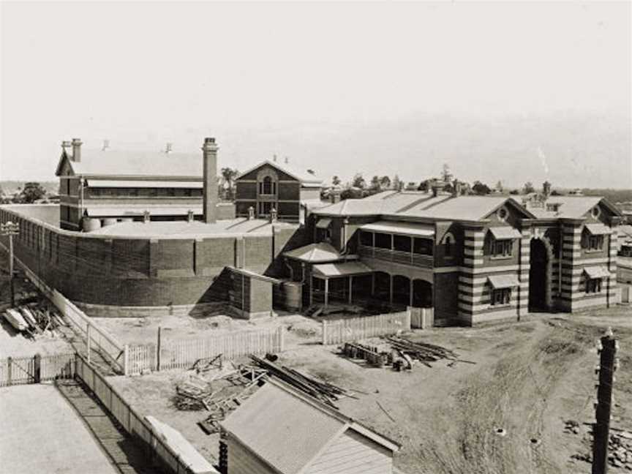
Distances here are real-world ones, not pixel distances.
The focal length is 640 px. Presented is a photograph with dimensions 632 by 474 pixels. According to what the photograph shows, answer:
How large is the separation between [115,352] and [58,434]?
27.0 ft

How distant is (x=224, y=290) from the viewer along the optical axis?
42.9m

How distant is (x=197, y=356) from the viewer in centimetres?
2917

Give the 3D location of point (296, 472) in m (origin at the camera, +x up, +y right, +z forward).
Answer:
(-5.24, -0.43, 14.23)

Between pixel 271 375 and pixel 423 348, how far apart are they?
29.0 ft

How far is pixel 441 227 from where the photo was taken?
3894 centimetres

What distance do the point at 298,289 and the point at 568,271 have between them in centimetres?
1859

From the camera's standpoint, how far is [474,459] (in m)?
20.3

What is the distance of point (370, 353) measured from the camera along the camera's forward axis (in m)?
30.2

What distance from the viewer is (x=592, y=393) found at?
26.9m

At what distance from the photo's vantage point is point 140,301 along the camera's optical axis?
40.8 metres

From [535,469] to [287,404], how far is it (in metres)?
8.69

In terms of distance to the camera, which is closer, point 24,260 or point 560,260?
point 560,260

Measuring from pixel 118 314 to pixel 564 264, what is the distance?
98.7 feet

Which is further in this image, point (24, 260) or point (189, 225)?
point (24, 260)

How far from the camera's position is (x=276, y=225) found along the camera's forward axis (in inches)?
1853

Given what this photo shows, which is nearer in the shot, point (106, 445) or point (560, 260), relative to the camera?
point (106, 445)

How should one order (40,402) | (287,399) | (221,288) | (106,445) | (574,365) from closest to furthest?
(287,399) < (106,445) < (40,402) < (574,365) < (221,288)

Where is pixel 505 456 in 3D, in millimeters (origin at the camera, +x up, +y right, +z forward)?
(-7068, 6104, 20578)

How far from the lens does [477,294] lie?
38.8 m

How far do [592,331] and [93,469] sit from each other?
29746mm

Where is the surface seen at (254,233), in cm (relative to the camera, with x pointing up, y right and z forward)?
(23, -434, 4497)

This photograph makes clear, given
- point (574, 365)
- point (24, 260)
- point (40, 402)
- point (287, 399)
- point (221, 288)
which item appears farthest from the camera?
point (24, 260)
